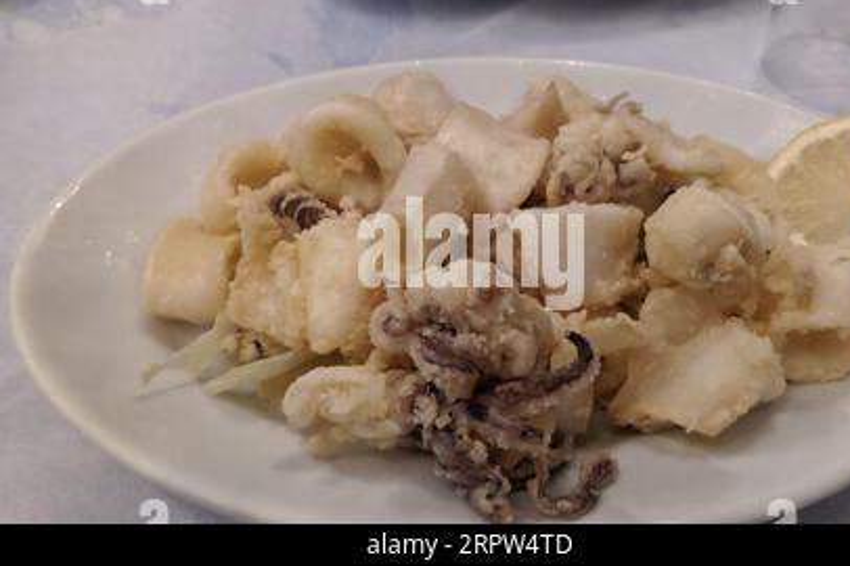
Longest visible extent of the breaded squid piece at (702,382)? Roughly is fine. Answer: The actual length of the breaded squid piece at (702,382) is close to 2 inches.
Depth reading at the lemon wedge? Roughly is fine. Answer: The picture puts the lemon wedge at a depth of 20 inches.
Give me the direct distance from the breaded squid piece at (702,382) to the lemon wedge at (821,177). Roughly is fine. Answer: The breaded squid piece at (702,382) and the lemon wedge at (821,177) are 5 inches apart.
Please report the distance between the lens and the breaded squid piece at (702,382). Roughly is fine. Answer: Relative to the camera, the breaded squid piece at (702,382) sits at a depth of 17 inches.
